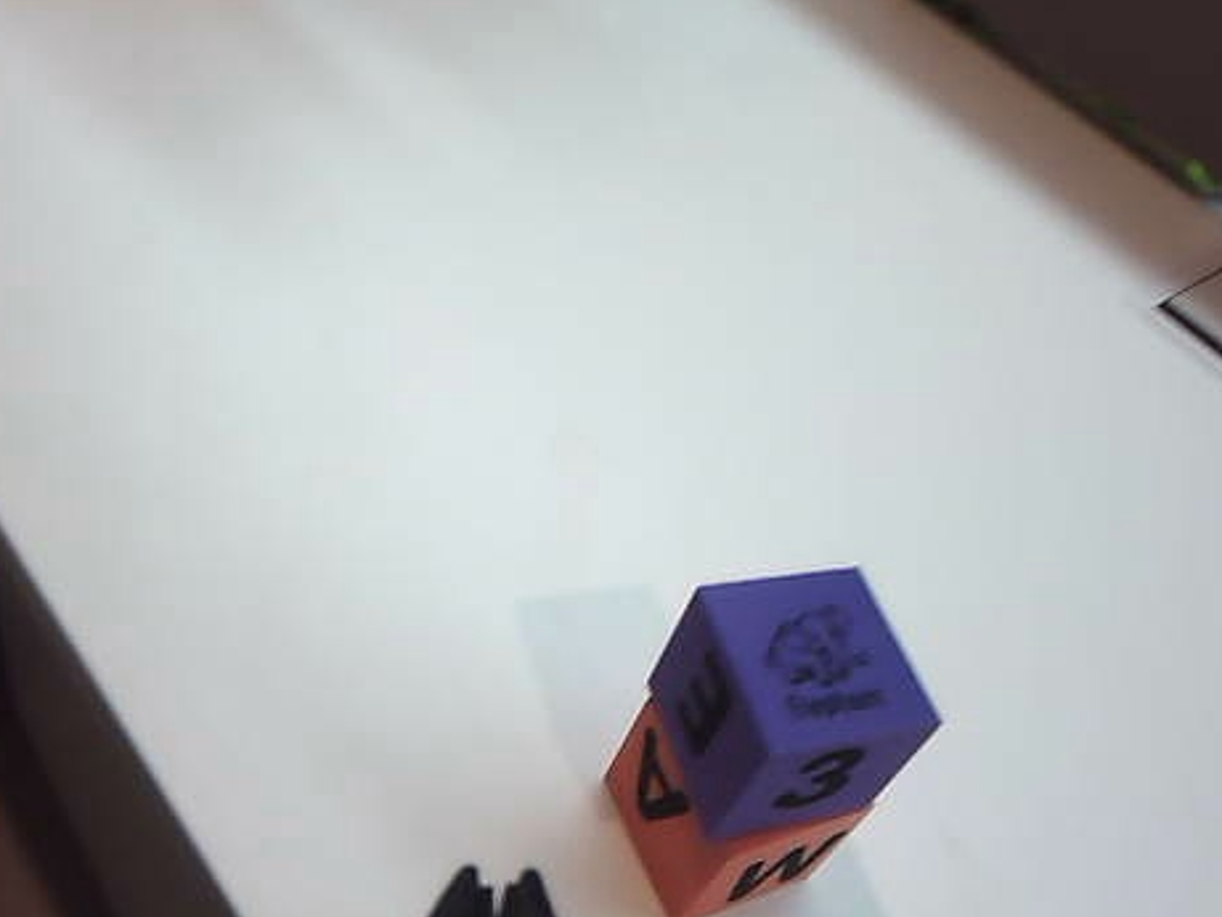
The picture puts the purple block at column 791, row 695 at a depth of 30 cm.
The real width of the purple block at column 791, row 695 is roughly 7 cm.
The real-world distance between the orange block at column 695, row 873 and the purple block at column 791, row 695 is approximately 7 cm.
